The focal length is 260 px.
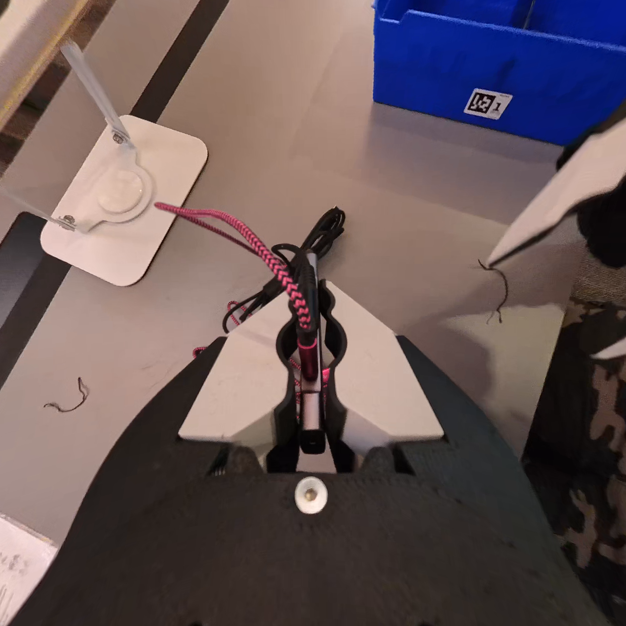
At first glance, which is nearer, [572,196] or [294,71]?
[572,196]

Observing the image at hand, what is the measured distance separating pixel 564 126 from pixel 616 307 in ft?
0.81

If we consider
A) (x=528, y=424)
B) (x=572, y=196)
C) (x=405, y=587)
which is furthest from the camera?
(x=528, y=424)

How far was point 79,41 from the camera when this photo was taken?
0.62 metres

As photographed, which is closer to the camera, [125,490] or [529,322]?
[125,490]

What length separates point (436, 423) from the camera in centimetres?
6.6

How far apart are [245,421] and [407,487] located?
0.04 m

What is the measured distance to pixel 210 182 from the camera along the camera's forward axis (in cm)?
35.2

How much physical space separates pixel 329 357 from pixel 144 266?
26.1 cm

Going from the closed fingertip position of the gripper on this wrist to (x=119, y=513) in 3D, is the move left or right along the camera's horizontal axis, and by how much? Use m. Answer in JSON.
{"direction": "left", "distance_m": 0.037}

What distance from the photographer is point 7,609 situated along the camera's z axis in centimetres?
28.0

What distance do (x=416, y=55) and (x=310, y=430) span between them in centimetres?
37.9

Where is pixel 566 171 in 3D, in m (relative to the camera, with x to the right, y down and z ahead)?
(0.114, -0.064, 0.118)

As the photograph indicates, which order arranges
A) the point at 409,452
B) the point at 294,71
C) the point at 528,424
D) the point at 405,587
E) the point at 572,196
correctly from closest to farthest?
1. the point at 405,587
2. the point at 409,452
3. the point at 572,196
4. the point at 528,424
5. the point at 294,71

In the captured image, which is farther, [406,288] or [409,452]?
[406,288]

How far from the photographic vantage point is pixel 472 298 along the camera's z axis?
0.961ft

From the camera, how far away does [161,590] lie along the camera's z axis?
3.9 cm

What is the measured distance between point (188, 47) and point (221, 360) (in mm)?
544

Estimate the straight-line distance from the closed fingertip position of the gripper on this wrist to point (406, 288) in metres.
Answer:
0.18

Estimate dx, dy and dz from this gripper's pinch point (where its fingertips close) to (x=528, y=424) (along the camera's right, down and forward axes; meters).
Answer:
(0.217, 0.128, 0.113)

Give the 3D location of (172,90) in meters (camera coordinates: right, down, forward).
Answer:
(-0.205, -0.326, 0.385)

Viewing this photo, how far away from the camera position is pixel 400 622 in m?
0.04

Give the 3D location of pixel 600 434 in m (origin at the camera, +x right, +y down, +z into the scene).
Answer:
(0.340, 0.144, 0.311)

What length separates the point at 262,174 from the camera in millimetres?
347

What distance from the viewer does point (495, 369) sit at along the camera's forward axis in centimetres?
27.7

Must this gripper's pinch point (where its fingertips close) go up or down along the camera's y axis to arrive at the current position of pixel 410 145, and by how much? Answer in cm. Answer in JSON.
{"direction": "up", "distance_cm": 19.7}

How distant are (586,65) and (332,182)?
247 mm
